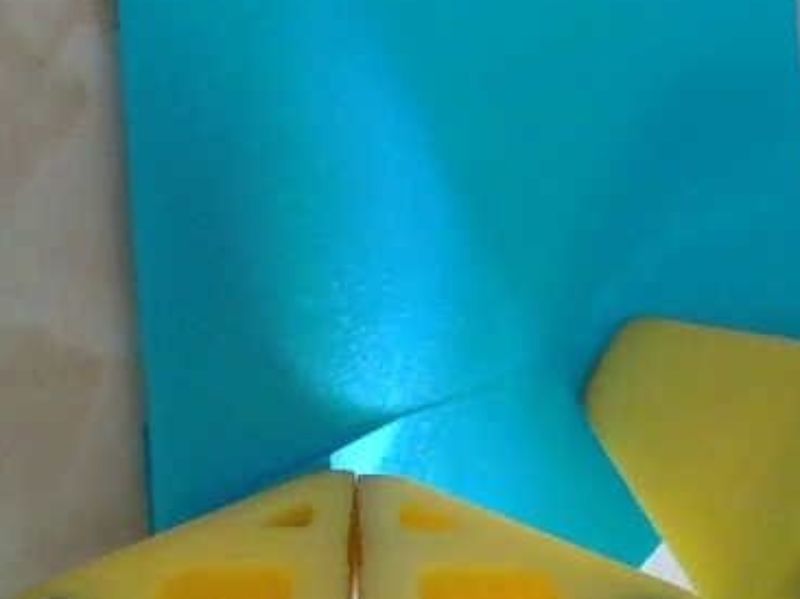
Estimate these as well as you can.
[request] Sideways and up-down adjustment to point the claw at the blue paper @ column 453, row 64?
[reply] 1.2 centimetres right; 4.1 centimetres up
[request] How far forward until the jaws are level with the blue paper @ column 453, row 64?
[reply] 3.3 centimetres
